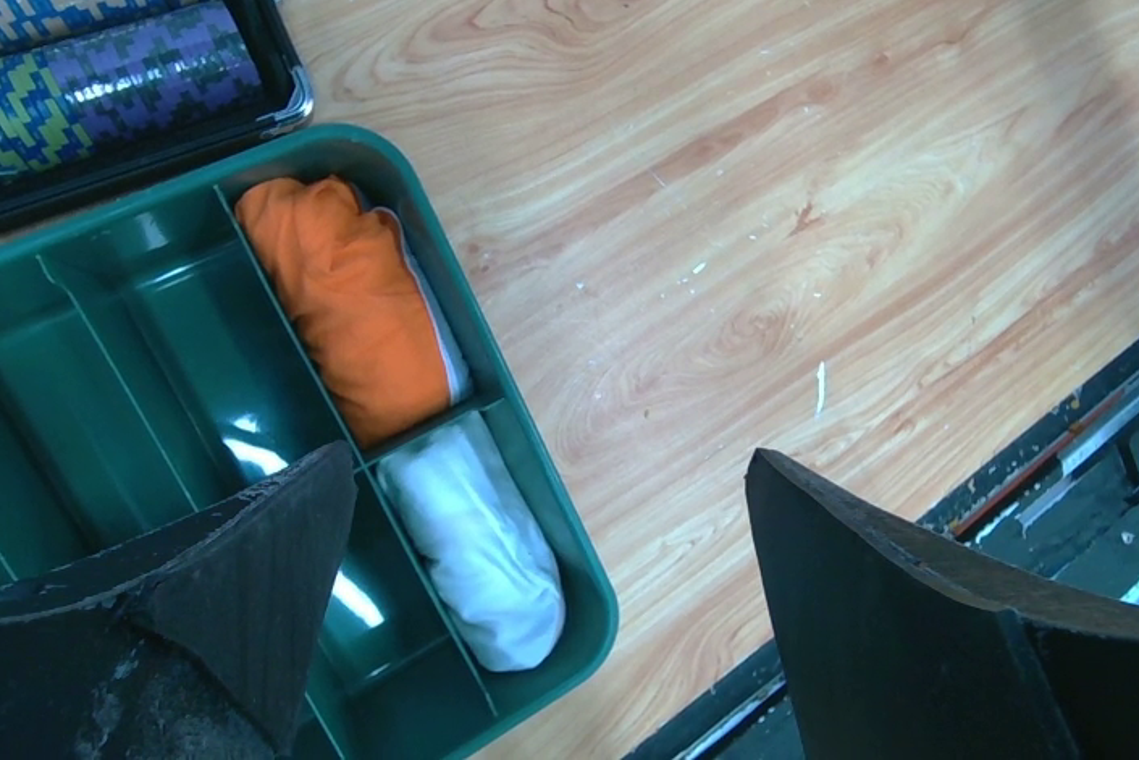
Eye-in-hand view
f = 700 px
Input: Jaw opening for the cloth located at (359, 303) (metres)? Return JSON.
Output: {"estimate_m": 0.053}
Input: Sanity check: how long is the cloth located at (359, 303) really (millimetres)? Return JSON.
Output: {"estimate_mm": 103}
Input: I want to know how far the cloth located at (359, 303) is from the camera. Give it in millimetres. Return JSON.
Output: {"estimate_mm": 264}
